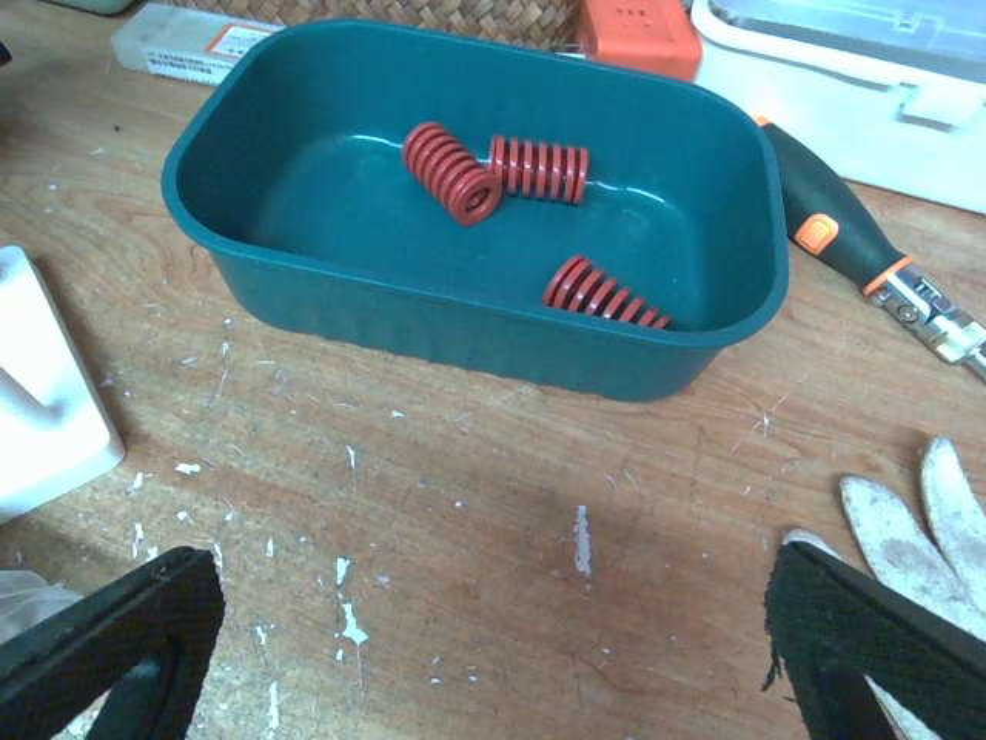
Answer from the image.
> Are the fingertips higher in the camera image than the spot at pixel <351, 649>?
Yes.
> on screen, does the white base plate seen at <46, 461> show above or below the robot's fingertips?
The white base plate seen at <46, 461> appears above the robot's fingertips in the picture.
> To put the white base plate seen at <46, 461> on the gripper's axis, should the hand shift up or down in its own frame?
Move the gripper down.
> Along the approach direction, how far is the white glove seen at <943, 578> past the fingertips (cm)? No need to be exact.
About 10cm.
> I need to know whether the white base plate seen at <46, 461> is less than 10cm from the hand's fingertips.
No
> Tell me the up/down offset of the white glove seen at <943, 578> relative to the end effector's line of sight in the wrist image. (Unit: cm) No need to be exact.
It's 10cm down.
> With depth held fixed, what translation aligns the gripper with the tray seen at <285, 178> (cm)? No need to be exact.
That's 11cm to the left and 2cm up.
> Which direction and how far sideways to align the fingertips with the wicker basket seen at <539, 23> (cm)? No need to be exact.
2cm to the right, approximately.
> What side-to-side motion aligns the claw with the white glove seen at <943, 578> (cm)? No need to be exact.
17cm to the right, more or less.
